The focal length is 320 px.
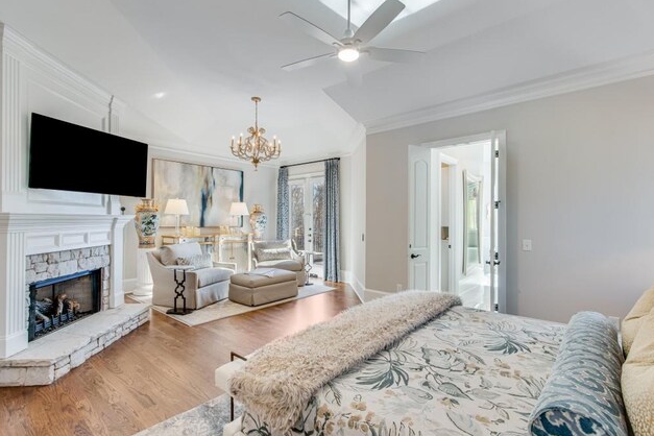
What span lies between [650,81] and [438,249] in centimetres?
270

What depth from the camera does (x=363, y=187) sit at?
17.4ft

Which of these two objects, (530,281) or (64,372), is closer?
(64,372)

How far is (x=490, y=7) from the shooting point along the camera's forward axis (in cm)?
270

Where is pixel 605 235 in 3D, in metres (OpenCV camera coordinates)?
(2.64, 0.16, 3.04)

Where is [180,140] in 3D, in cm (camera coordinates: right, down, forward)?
(-277, -148, 604)

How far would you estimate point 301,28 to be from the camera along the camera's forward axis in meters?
2.26

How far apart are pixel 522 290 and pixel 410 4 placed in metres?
3.05

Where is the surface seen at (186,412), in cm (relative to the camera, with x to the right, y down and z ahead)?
(-96, 132, 216)

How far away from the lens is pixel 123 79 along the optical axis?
3.89 meters

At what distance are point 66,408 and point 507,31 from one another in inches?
186

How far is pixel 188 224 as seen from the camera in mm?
6354

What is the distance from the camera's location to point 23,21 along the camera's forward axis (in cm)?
261

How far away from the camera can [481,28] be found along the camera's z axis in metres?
3.02

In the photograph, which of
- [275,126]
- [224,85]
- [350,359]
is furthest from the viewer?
[275,126]

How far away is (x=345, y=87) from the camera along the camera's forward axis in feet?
14.0

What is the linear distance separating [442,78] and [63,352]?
15.1 ft

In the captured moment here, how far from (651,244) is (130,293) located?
6717mm

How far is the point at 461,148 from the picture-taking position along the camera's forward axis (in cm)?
544

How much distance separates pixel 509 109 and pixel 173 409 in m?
4.27

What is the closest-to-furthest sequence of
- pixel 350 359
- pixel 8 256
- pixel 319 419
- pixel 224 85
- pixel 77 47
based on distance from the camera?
1. pixel 319 419
2. pixel 350 359
3. pixel 8 256
4. pixel 77 47
5. pixel 224 85

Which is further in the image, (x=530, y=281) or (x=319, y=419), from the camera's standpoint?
(x=530, y=281)

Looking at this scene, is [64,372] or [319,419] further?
[64,372]
